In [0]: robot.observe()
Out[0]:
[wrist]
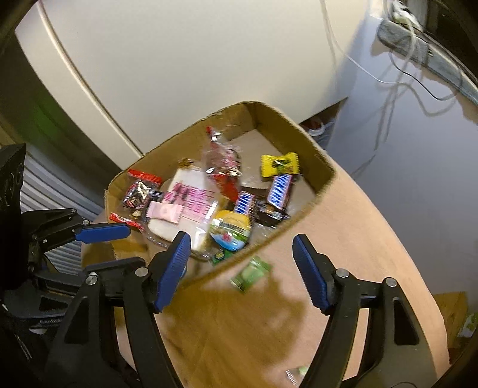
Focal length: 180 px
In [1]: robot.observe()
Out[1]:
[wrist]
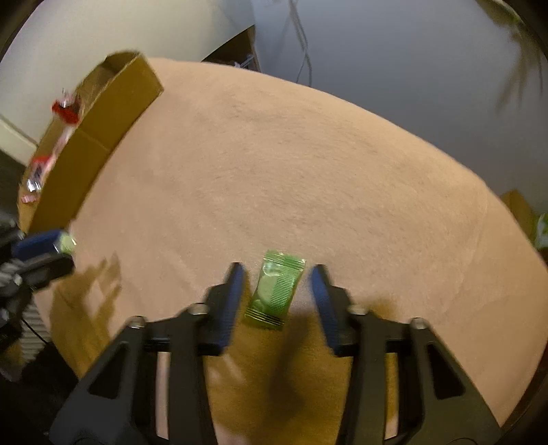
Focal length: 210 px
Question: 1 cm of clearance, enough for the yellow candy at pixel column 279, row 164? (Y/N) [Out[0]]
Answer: N.

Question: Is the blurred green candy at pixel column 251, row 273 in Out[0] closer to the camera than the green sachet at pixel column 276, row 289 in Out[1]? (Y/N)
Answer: N.

